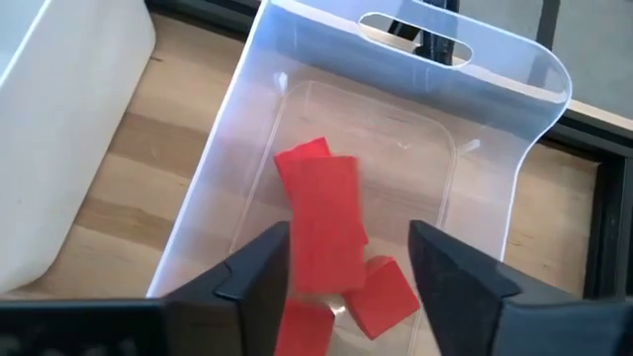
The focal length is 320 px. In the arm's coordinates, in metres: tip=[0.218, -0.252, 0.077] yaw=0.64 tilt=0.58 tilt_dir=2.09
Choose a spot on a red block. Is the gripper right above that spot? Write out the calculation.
Red block: at (326, 222)
Where the gripper would land: (328, 241)
Error right in the picture ≈ -0.007 m
Error up in the picture ≈ 0.006 m
Picture right, in the arm's axes = (cos(yaw), sin(yaw)) = (cos(0.64), sin(0.64)) = (0.802, 0.597)
Picture up, in the arm's axes = (-sin(yaw), cos(yaw)) = (-0.597, 0.802)
Move = error right * picture right + error up * picture up = -0.007 * (0.802, 0.597) + 0.006 * (-0.597, 0.802) = (-0.009, 0.001) m
New position = tip + move = (0.218, -0.252) + (-0.009, 0.001) = (0.209, -0.251) m
Distance to move = sqrt((-0.009)^2 + 0.001^2) = 0.009 m
Lined up (within 0.02 m)? 0.009 < 0.02, so yes
